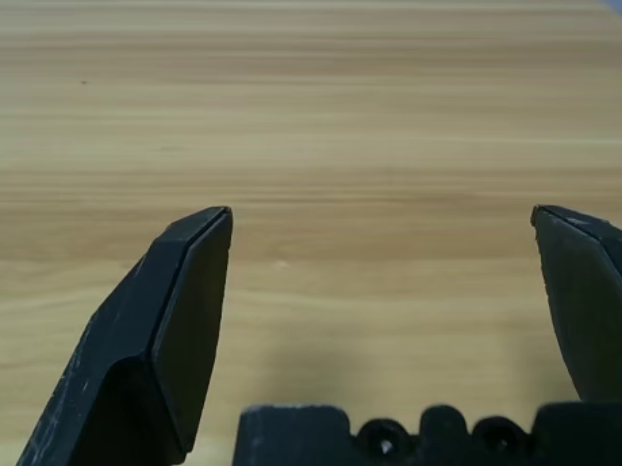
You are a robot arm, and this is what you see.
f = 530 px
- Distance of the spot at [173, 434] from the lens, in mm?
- About 86 mm.
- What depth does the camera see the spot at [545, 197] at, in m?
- Estimated at 0.235 m.
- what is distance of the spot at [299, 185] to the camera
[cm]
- The depth is 24.3 cm.
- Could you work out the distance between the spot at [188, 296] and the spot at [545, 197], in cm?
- Looks like 19.2 cm.
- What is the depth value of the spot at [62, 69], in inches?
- About 13.4 in.
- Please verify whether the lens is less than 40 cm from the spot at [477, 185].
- yes
